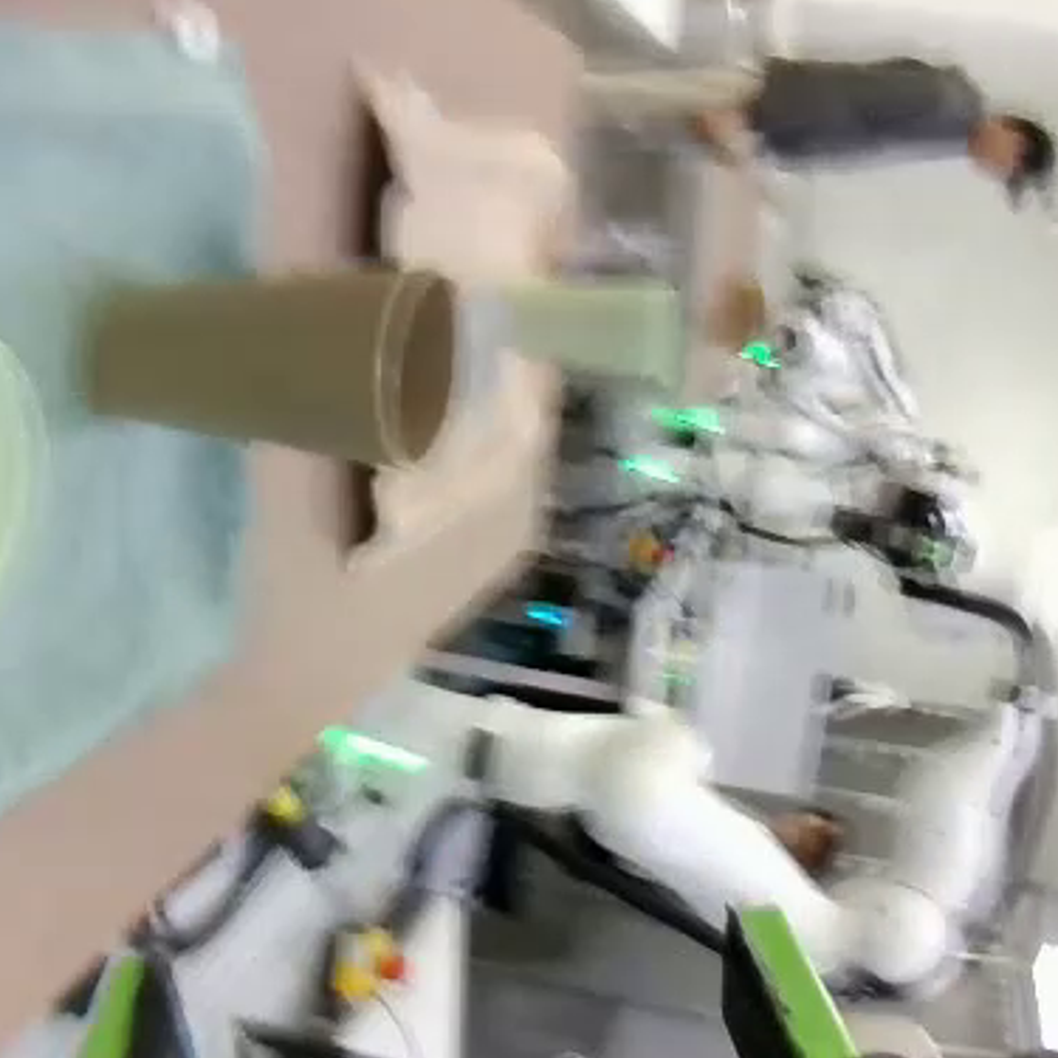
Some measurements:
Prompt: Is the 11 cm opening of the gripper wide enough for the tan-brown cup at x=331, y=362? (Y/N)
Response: Y.

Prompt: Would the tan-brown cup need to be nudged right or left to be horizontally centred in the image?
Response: Right.

